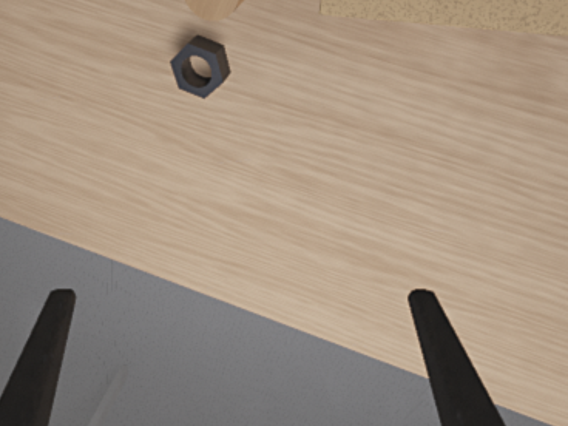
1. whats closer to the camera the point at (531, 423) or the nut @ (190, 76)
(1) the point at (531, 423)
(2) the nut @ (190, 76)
2
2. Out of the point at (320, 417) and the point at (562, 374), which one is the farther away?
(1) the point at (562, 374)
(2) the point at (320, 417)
2
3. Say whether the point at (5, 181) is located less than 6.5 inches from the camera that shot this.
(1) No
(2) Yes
1
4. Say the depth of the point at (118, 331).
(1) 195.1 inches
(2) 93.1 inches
2
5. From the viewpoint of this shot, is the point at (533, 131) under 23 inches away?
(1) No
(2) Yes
2
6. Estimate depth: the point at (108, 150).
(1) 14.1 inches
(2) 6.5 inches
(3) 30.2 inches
1
